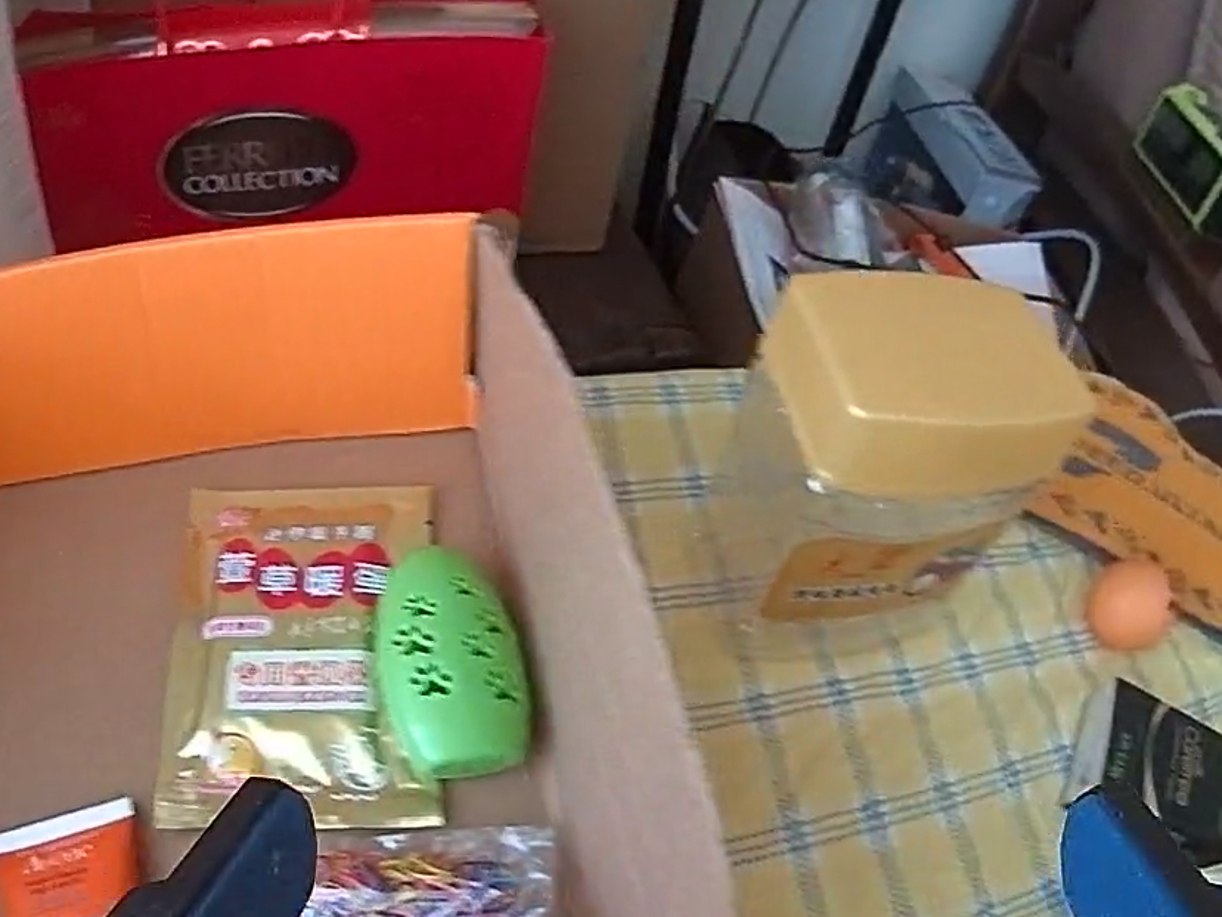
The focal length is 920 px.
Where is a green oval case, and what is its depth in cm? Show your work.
Pixel: (455, 679)
Endpoints: (369, 680), (523, 646)
Span in pixels = √((523 - 369)² + (680 - 646)²) = 158 px
Actual span ≈ 4.7 cm
Depth = focal length · actual span / span in pixels = 920 · 4.7 / 158 = 27.4 cm
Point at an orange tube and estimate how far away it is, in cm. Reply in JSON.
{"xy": [61, 886], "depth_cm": 19.8}
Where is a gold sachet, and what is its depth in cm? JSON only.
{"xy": [304, 657], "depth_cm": 26.7}
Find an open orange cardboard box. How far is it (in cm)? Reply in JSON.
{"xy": [548, 524], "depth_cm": 26.1}
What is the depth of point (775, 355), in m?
0.26
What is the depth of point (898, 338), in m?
0.24
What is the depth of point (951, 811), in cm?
29.7
